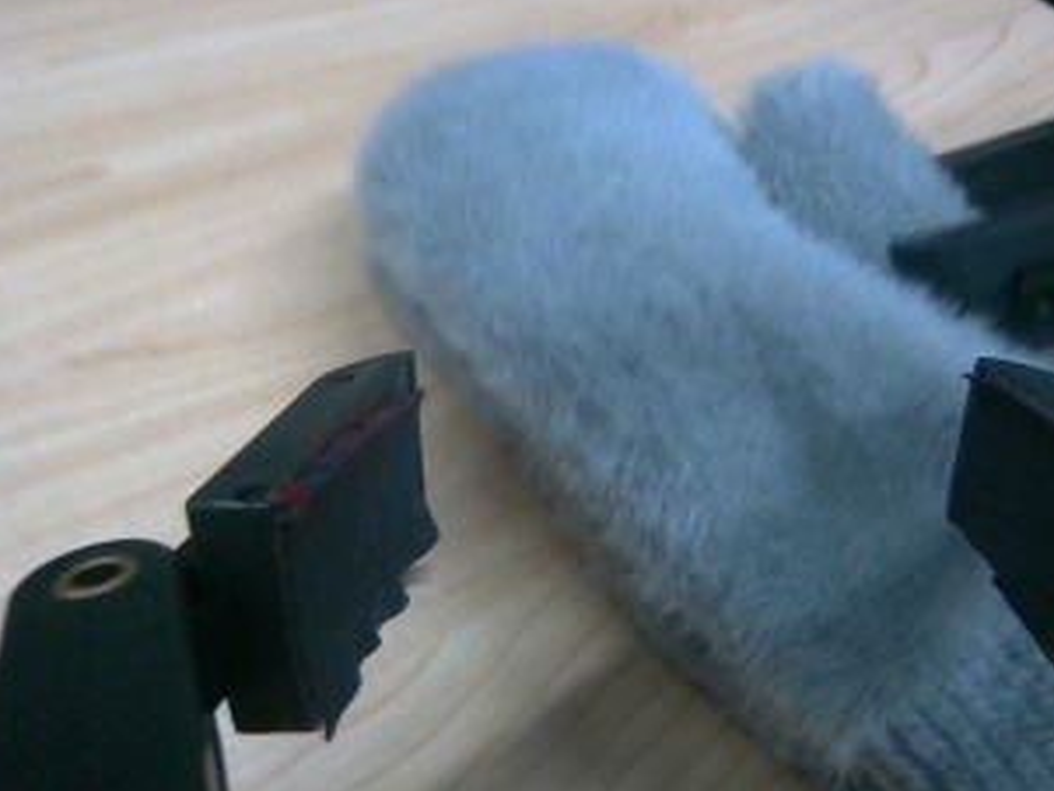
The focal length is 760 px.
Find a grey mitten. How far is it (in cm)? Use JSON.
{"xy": [709, 369], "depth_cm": 13.1}
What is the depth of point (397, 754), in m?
0.13
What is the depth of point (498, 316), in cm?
13.7
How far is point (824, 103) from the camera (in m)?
0.15
